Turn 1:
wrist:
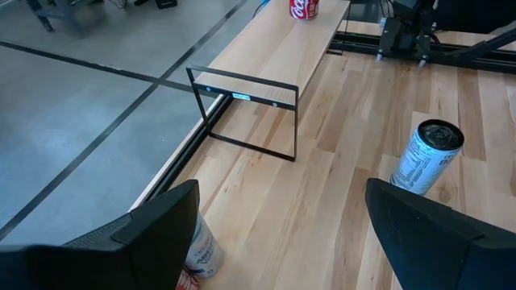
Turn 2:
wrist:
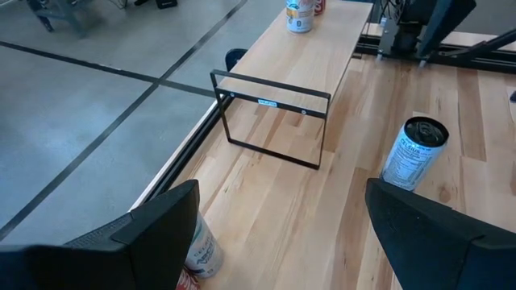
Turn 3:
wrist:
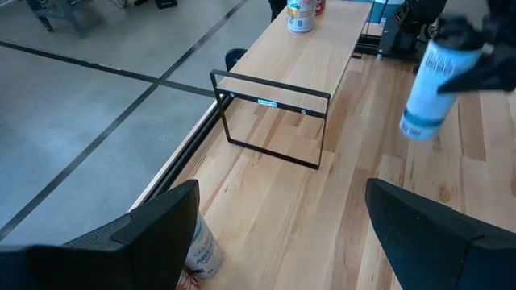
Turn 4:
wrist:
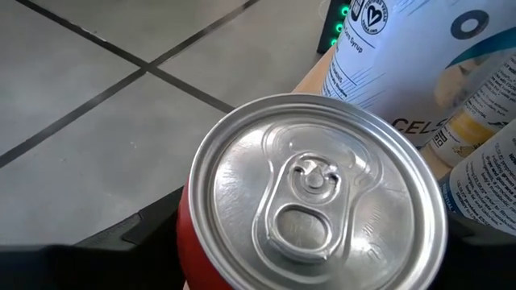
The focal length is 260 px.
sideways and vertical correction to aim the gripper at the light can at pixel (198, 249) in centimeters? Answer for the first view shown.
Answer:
left by 8.9cm / down by 18.0cm
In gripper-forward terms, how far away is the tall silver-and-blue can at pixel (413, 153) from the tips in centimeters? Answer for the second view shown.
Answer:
about 22.5cm
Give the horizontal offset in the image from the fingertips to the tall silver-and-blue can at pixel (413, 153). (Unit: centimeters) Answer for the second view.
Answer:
right by 19.2cm
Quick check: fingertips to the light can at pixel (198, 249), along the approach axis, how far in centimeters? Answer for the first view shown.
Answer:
about 16.9cm
